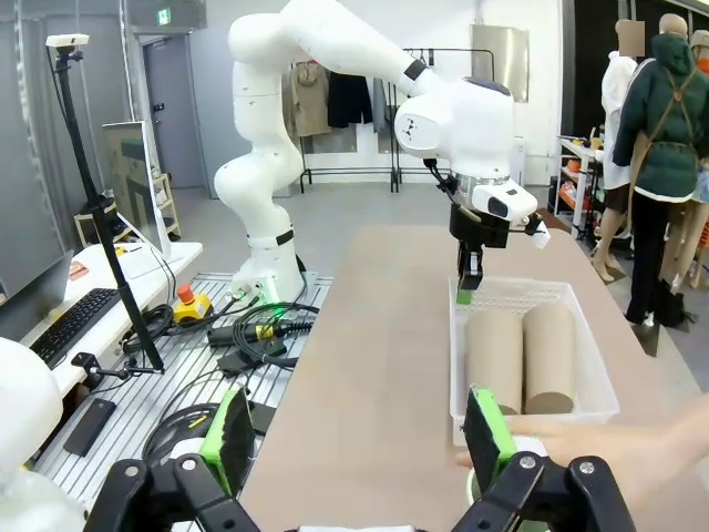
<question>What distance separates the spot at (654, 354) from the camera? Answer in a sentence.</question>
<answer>The photo places the spot at (654, 354) at a depth of 170 cm.</answer>
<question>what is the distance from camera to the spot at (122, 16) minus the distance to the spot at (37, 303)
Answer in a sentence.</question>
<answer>The distance from the camera to the spot at (122, 16) exceeds that to the spot at (37, 303) by 175 cm.</answer>
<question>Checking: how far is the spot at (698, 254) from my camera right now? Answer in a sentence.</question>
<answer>The range from the camera to the spot at (698, 254) is 215 cm.</answer>
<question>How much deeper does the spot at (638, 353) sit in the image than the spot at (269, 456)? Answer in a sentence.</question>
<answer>Measured from the camera, the spot at (638, 353) sits behind the spot at (269, 456) by 9 cm.</answer>
